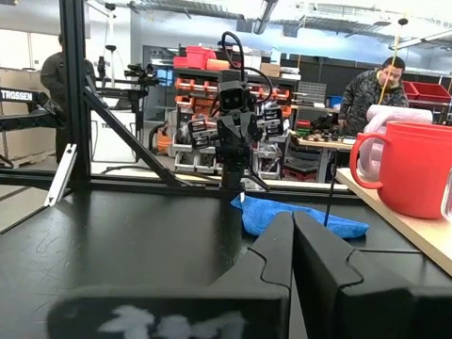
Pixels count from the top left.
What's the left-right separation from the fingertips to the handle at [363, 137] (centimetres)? 9.9 centimeters right
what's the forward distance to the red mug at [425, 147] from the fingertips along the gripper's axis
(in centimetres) 18.5 centimeters
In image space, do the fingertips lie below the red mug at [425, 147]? yes
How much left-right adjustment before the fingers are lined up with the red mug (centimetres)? 14.8 centimeters right
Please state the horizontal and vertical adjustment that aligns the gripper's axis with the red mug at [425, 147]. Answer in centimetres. 14.8 centimeters right; 2.7 centimeters down
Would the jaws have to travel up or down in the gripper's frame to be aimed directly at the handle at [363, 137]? down
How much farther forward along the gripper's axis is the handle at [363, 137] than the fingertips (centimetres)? 22.2 centimeters
